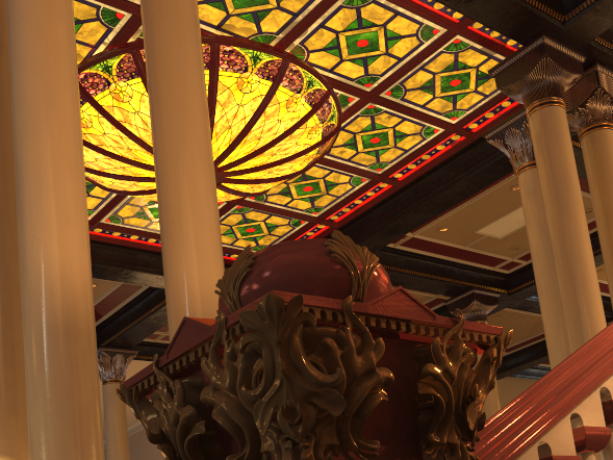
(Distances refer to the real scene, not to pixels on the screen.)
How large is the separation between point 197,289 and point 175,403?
3.89 m

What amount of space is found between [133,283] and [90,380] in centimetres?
819

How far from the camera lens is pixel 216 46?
8559mm

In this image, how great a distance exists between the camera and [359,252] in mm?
1486

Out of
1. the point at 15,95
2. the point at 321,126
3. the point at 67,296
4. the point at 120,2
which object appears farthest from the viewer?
the point at 321,126

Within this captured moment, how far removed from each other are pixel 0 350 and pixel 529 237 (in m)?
5.83

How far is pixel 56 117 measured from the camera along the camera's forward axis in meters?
5.15

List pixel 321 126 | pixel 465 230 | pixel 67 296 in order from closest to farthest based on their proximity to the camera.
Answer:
pixel 67 296, pixel 321 126, pixel 465 230

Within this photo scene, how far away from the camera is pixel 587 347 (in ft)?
6.79

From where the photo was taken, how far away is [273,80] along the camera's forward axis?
29.3 feet

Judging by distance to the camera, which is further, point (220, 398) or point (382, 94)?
point (382, 94)

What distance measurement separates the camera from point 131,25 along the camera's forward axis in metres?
8.36

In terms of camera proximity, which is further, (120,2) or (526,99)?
(526,99)

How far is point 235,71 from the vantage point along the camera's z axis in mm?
8736

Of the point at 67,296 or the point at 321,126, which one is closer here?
the point at 67,296

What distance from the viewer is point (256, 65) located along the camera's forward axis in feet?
28.8

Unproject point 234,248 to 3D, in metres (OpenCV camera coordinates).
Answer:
(-0.97, 0.27, 12.73)

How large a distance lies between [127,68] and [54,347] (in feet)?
14.7

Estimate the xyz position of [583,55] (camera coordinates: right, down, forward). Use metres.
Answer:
(2.60, -1.63, 8.87)

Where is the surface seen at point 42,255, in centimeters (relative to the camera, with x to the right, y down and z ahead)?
(-133, 15, 481)

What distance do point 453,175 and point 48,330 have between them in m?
7.20

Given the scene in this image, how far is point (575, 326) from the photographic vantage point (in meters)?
7.73

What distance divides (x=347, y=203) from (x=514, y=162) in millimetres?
2612
